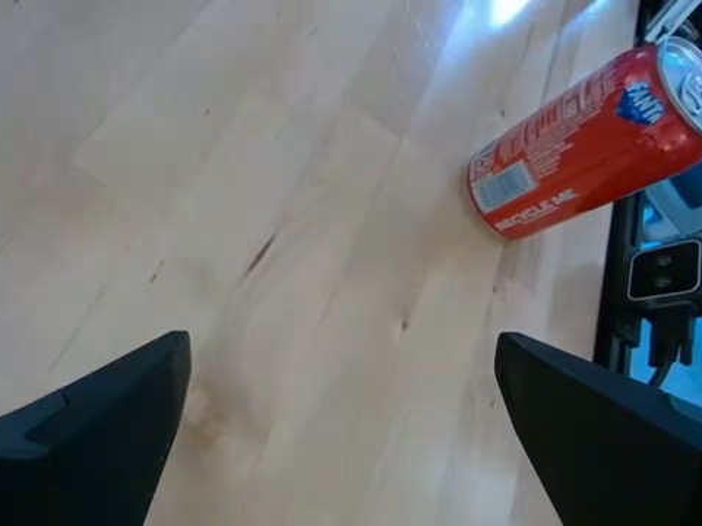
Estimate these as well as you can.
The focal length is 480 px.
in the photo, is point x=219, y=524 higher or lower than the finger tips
Point x=219, y=524 is lower in the photo.
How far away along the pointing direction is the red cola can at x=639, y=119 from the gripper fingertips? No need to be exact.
The approach-axis offset between the TCP and the red cola can at x=639, y=119 is 0.12 m.
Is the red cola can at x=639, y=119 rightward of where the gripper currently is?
Yes
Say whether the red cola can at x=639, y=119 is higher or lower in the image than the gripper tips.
In the image, the red cola can at x=639, y=119 appears higher than the gripper tips.
